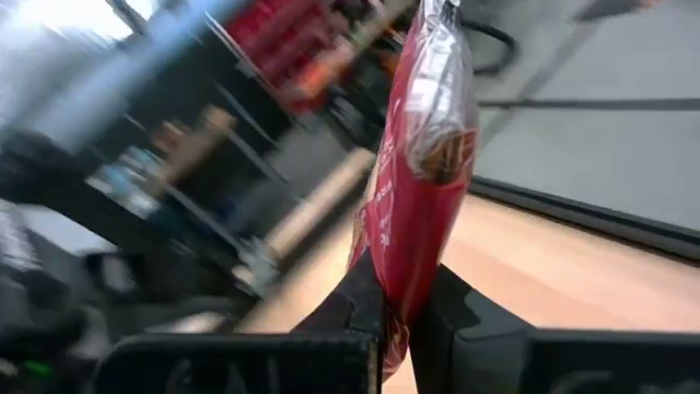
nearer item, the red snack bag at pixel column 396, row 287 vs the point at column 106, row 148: The red snack bag at pixel column 396, row 287
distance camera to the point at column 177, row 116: 10.7 feet
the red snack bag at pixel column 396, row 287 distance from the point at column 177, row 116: 12.0 feet
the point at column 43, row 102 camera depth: 9.6 feet
